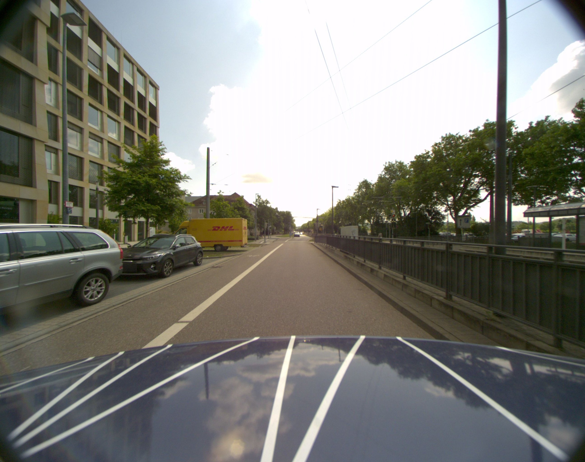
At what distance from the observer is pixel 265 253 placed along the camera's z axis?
16.3 m

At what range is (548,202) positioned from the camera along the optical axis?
901 inches

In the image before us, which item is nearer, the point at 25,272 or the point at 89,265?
the point at 25,272

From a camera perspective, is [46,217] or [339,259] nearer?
[339,259]

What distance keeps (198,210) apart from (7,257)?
70.1 m

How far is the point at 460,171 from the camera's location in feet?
86.7

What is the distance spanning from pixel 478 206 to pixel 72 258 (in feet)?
142

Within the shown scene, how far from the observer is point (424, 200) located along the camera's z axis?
3610 cm

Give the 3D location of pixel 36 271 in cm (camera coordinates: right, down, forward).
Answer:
(-448, 67, 357)

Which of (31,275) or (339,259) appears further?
(339,259)

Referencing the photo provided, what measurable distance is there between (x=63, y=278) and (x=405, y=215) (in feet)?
178

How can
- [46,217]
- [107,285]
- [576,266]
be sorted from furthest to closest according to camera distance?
[46,217]
[576,266]
[107,285]

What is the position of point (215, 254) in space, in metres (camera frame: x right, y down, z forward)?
(-6.07, 1.67, 15.97)

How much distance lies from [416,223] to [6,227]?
56.6 metres

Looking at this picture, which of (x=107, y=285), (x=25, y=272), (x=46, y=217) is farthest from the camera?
(x=46, y=217)

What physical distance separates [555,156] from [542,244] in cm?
984

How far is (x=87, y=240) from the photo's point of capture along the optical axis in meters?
4.69

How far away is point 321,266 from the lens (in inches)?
399

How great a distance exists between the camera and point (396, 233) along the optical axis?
53902mm

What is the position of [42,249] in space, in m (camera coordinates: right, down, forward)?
(-6.04, 0.39, 4.94)

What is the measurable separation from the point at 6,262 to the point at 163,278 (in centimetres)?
402

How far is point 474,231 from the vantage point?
99.5 feet

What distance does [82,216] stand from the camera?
2589cm
